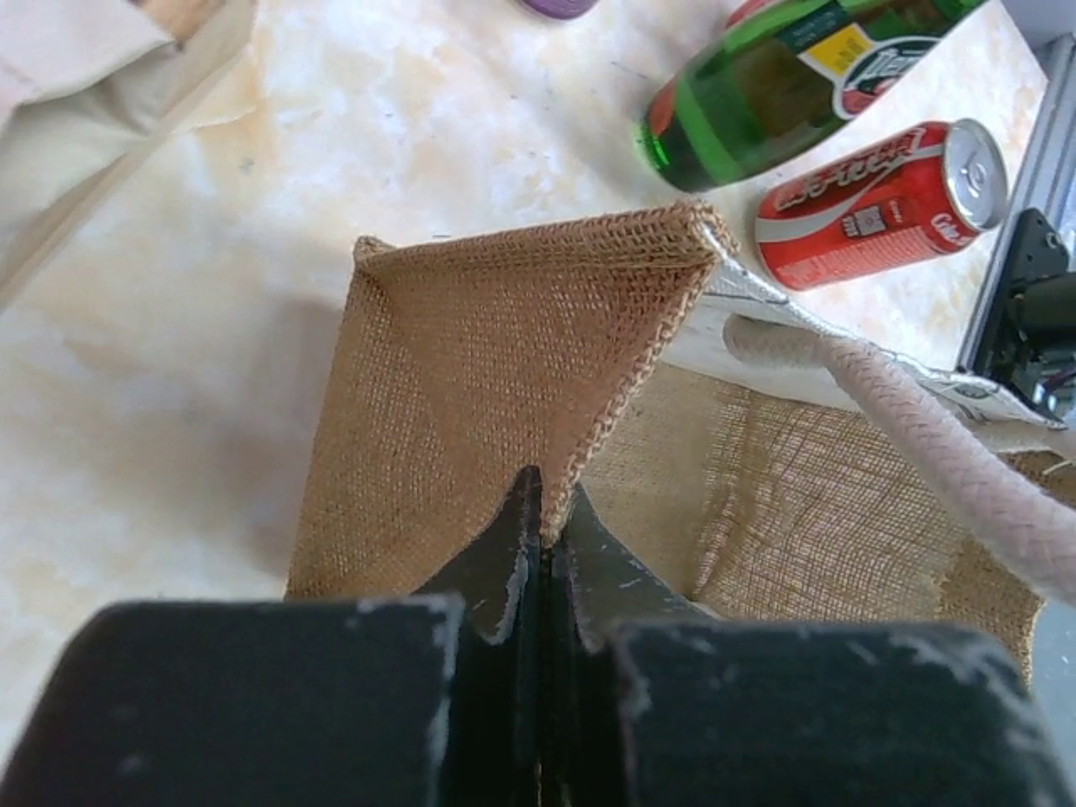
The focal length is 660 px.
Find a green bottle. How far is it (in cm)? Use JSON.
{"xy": [774, 83], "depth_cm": 28.2}
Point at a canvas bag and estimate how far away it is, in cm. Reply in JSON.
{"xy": [488, 370], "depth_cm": 15.3}
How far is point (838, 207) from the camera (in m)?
0.335
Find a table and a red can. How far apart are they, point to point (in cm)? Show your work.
Table: at (153, 437), depth ≈ 23.4 cm
Red can: at (883, 204), depth ≈ 31.3 cm
Difference in the image plane ≈ 32.2 cm
Depth difference = 31.3 − 23.4 = 7.9 cm
Straight-line distance = √(difference in the image plane² + depth difference²) = √(32.2² + 7.9²) = 33.2 cm
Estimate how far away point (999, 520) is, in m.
0.089
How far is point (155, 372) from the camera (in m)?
0.236
